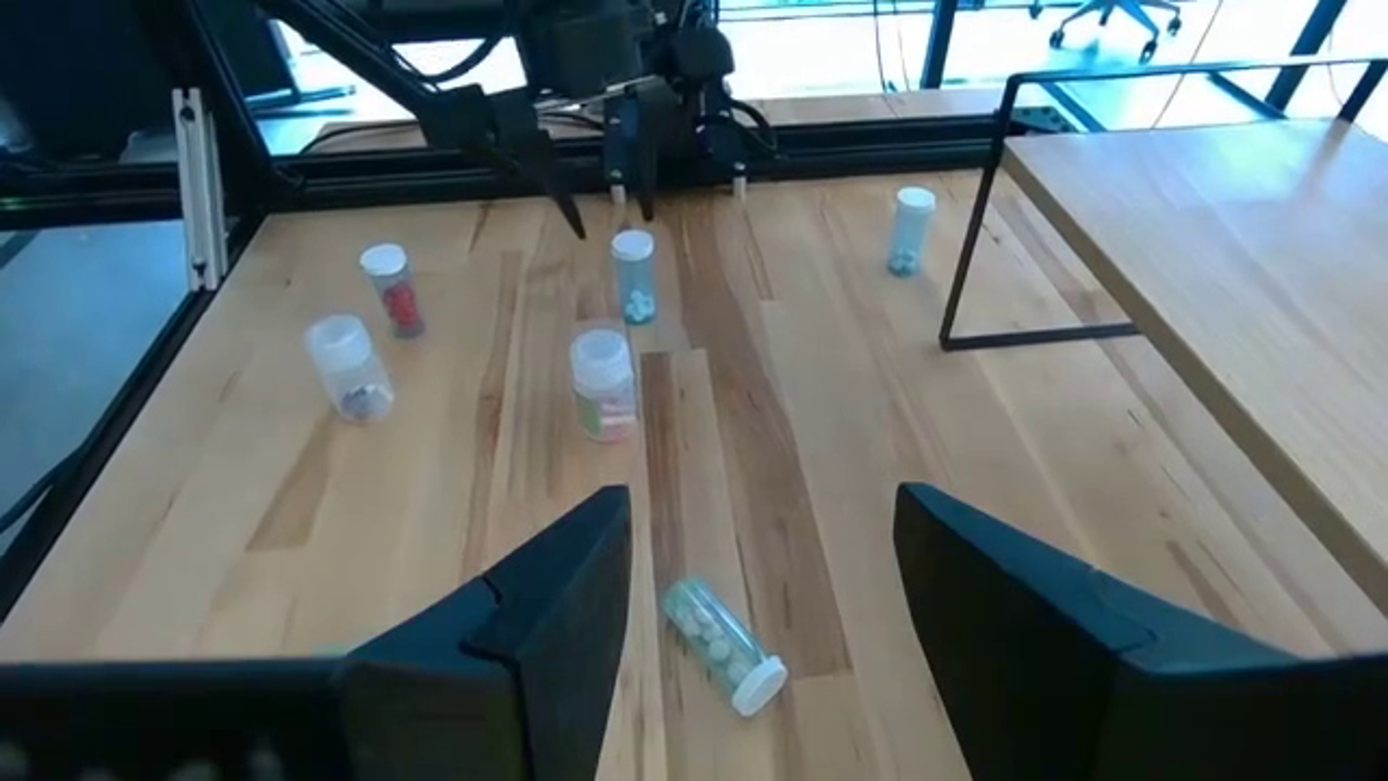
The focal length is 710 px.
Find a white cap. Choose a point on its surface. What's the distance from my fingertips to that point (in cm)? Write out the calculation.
Where the fingertips would meet: at (778, 512), depth ≈ 10.9 cm
White cap: at (764, 682), depth ≈ 29.5 cm
Ahead = object depth - fingertip depth = 29.5 - 10.9 = 18.6 cm
Right of the fingertips ≈ 1.2 cm
Down from the fingertips ≈ 10.3 cm
Distance = √(ahead² + right² + down²) = √(18.6² + 1.2² + 10.3²) = 21.3 cm
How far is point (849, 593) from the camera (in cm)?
34.6
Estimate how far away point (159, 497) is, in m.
0.384
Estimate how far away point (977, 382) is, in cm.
44.9
